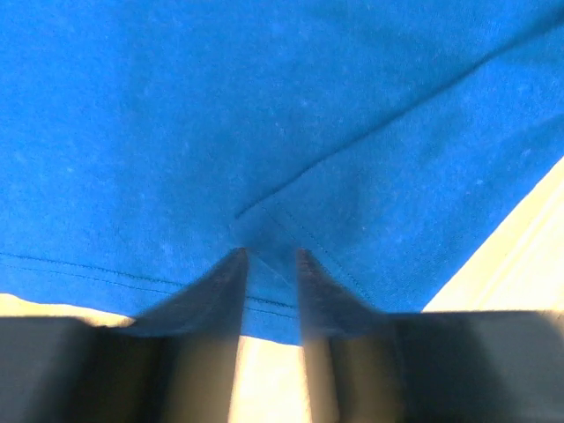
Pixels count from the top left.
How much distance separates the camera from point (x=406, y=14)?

117 mm

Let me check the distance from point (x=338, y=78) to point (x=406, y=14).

30 mm

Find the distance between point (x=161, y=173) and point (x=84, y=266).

74 mm

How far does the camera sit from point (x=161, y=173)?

153 mm

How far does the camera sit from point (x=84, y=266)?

181 mm

